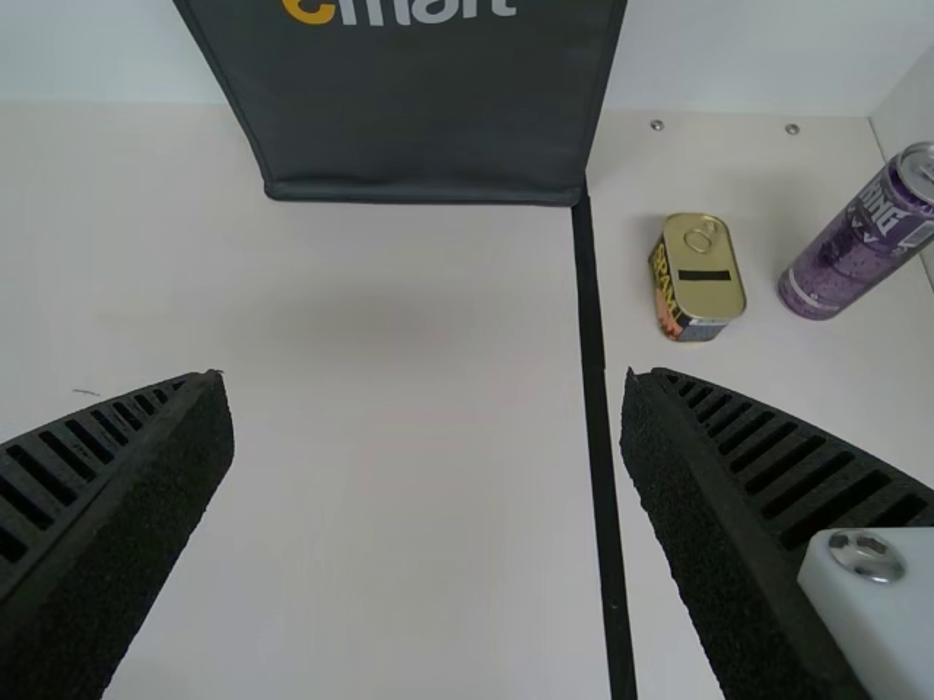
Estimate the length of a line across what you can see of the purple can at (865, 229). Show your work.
Real span ~ 5.6 cm
Endpoints: (844, 209), (902, 264)
Span in pixels = sqrt((902 - 844)**2 + (264 - 209)**2) = 80 px
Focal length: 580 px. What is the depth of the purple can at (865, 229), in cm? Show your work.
Distance = focal length * real span / span in pixels = 580 * 5.6 / 80 = 40.6 cm
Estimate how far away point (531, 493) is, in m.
0.43
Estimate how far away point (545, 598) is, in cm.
39.6
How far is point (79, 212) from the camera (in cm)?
53.1
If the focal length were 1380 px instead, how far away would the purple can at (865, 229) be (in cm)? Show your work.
Distance = focal length * real span / span in pixels = 1380 * 5.6 / 80 = 96.6 cm
